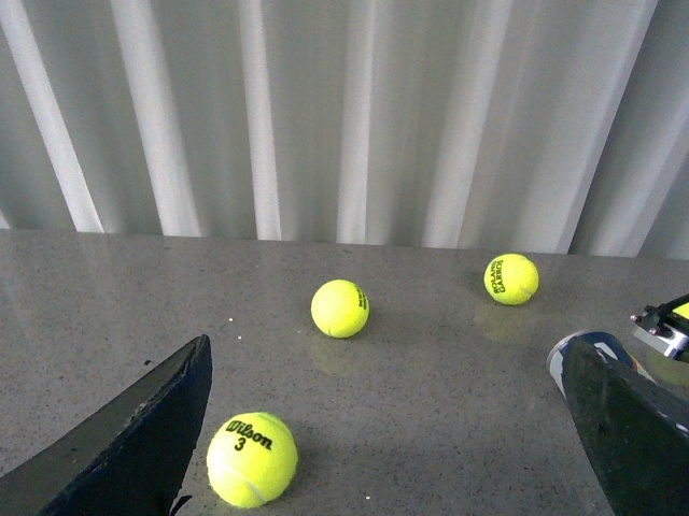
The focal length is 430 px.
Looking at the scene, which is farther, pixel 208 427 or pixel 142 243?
pixel 142 243

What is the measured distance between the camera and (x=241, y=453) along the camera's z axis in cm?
31.2

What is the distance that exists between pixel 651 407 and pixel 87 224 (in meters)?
0.786

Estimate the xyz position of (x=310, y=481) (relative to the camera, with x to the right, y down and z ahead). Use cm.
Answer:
(-2.8, 18.2, 35.8)

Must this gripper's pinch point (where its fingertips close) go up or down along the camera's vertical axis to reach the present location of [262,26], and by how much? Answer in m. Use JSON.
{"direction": "up", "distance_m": 0.313}

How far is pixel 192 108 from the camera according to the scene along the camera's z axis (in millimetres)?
605

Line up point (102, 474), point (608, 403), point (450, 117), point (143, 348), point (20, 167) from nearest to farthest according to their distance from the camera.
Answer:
point (102, 474) → point (608, 403) → point (143, 348) → point (450, 117) → point (20, 167)

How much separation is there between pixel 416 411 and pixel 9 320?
0.485 metres

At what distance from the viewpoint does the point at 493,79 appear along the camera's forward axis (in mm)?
568

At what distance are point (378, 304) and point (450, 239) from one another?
20.9 centimetres

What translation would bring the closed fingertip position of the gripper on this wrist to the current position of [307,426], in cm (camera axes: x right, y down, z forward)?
(-4.4, 13.2, 30.4)

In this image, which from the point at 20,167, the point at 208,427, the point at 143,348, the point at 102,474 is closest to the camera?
the point at 102,474

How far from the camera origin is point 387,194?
67.3 cm

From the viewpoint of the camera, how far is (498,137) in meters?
0.627

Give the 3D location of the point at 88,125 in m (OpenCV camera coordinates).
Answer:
(-0.370, -0.202, 0.617)

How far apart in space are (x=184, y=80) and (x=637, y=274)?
74.8 cm

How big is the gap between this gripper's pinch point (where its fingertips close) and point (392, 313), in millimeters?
466

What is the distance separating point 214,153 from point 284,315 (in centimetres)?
29.2

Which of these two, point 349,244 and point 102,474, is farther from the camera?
point 349,244

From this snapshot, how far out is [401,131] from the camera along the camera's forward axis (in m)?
0.622

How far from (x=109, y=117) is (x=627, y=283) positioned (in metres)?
0.823

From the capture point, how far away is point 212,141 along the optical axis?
65.0 cm

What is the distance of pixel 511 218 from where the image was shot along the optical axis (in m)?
0.721

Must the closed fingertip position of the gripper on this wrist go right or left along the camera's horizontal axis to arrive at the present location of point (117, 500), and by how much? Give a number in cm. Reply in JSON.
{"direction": "left", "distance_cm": 4.4}

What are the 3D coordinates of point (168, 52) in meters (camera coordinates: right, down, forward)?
(-0.228, -0.275, 0.551)

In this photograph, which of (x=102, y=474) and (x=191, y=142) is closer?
(x=102, y=474)

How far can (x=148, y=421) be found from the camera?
0.072 metres
